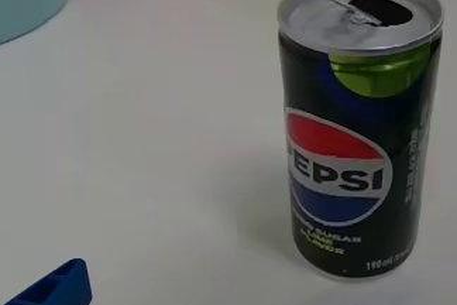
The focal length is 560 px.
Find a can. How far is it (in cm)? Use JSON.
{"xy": [360, 78], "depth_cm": 15.9}
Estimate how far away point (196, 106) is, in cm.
31.0
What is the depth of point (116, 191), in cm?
25.8
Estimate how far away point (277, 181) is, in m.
0.26
